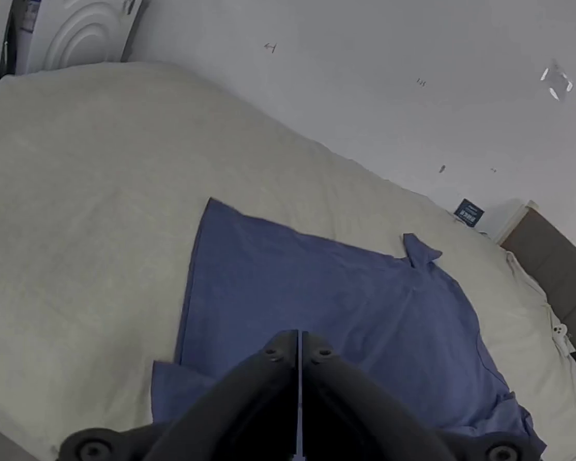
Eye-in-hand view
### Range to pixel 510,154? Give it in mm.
1211 mm

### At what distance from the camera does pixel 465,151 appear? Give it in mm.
1234 mm

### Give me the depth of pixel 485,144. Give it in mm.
1202 mm

